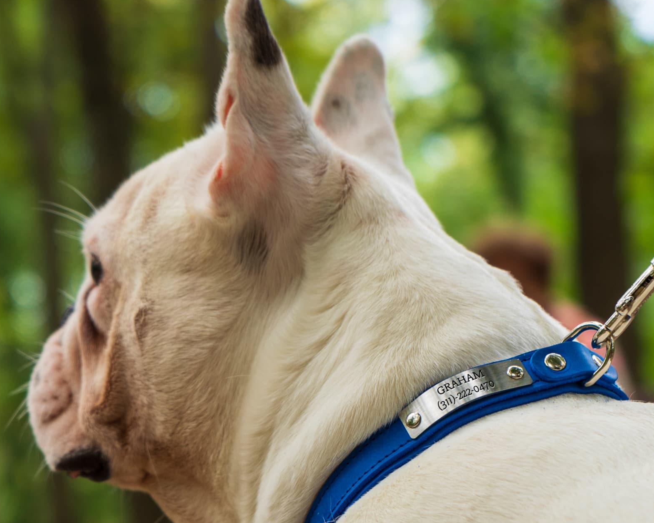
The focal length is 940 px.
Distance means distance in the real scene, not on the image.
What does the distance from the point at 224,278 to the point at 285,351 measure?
0.22m

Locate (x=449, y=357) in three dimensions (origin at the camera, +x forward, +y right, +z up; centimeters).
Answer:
(175, 23, -18)

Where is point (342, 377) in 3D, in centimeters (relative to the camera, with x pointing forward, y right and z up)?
(183, 3, -23)

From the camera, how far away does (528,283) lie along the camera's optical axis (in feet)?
19.4

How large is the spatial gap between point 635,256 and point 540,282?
1285 cm

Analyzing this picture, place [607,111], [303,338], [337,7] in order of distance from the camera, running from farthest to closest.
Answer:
[337,7]
[607,111]
[303,338]

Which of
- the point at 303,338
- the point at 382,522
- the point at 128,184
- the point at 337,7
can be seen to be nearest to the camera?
the point at 382,522

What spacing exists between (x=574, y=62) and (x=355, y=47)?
7.02 metres

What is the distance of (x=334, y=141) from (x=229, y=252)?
2.28 ft

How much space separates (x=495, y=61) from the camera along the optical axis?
19076mm

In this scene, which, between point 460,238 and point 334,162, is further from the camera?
point 460,238

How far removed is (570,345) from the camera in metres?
1.74

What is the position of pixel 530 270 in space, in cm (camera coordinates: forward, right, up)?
(592, 130, -6)

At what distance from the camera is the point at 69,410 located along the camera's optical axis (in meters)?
2.47

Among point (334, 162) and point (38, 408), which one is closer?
point (334, 162)

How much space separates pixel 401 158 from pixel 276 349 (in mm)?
784

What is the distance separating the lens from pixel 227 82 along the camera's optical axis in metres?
1.91

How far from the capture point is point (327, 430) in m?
1.78

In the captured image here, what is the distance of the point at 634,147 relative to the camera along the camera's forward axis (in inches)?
695

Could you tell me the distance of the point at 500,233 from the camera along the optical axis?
20.1 ft

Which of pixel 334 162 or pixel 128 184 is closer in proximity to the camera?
pixel 334 162

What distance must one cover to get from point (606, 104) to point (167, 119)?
6086 millimetres

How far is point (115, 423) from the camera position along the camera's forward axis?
2251mm
